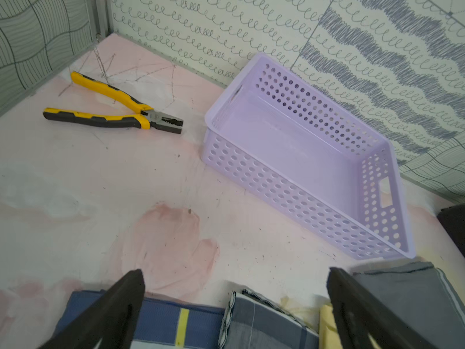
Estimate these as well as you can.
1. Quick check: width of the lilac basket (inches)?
13.2 inches
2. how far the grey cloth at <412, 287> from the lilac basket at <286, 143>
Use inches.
12.4 inches
